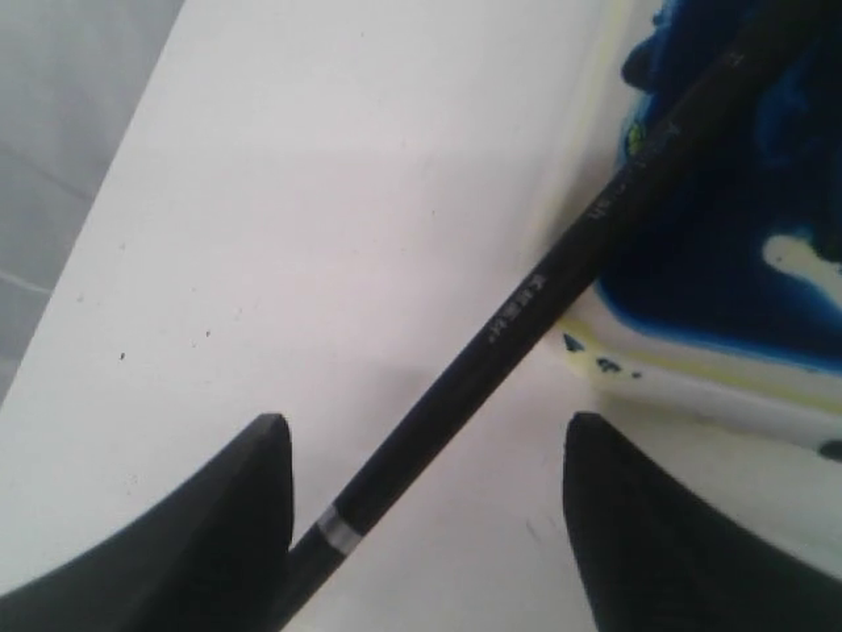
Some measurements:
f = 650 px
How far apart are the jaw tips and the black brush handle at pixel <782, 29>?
120 mm
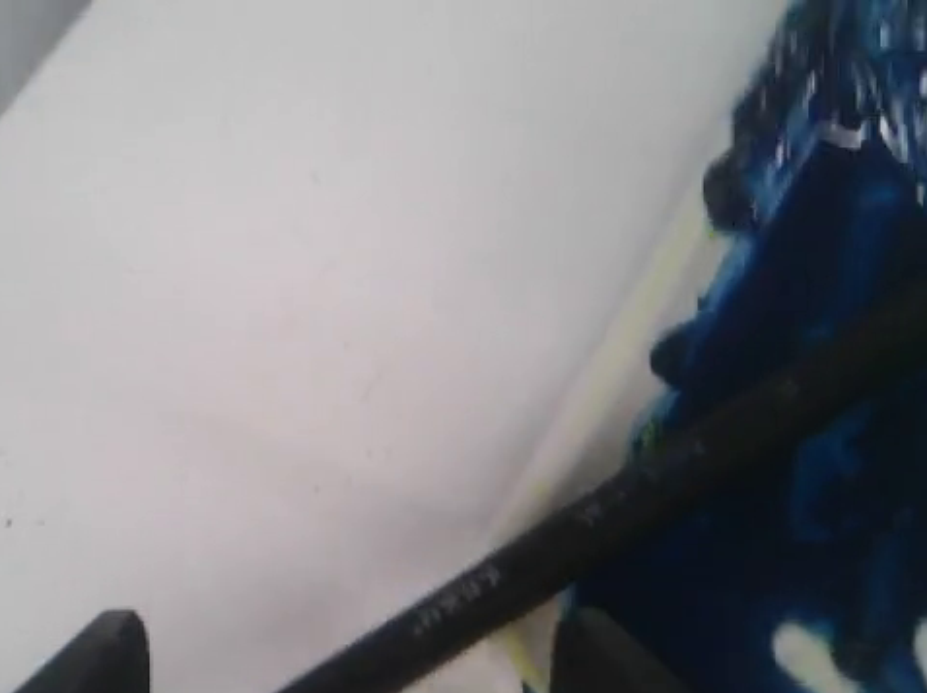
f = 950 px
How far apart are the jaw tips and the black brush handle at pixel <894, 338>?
126 mm
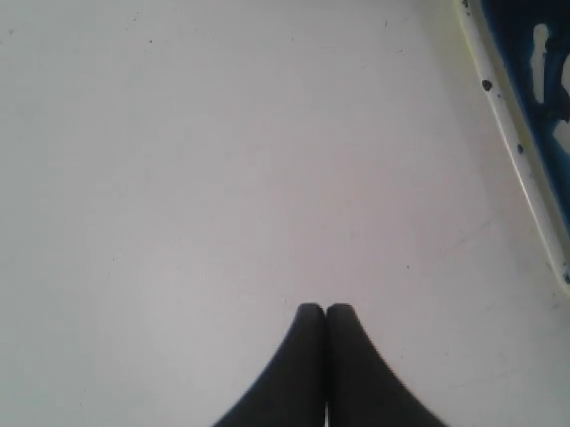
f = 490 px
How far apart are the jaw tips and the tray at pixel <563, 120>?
190 mm
